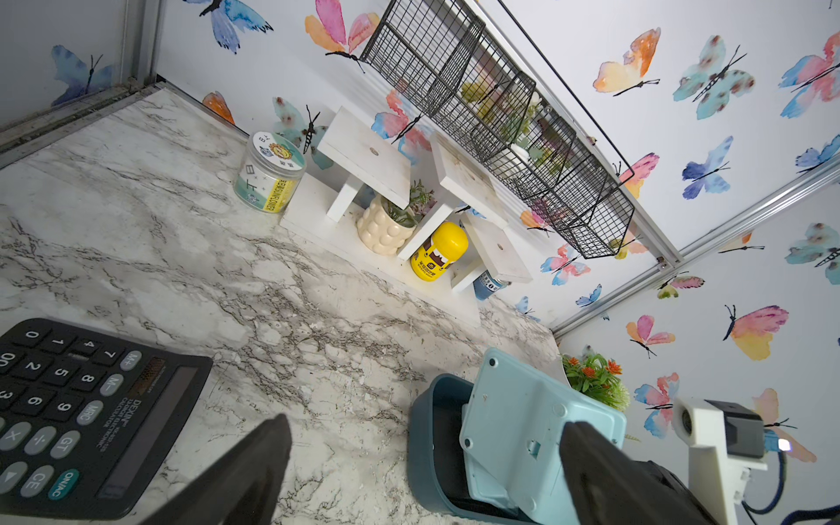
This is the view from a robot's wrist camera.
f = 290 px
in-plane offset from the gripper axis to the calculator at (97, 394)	27 cm to the left, 11 cm down
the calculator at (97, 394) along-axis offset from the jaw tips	11 cm
